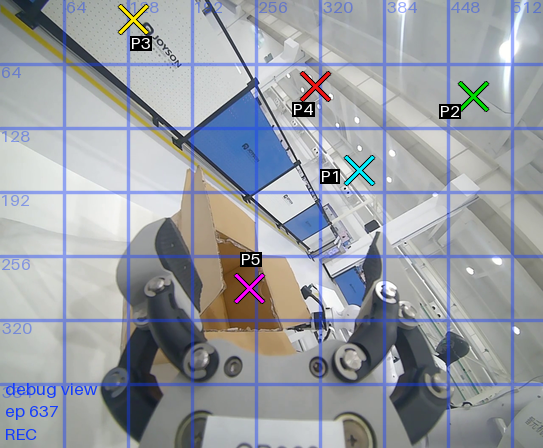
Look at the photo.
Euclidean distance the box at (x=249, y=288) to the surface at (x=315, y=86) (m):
8.8
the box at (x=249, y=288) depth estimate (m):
0.6
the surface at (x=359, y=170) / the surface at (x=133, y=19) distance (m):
7.0
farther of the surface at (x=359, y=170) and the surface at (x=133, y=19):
surface at (x=359, y=170)
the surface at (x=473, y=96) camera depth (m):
3.5
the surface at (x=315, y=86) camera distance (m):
7.4
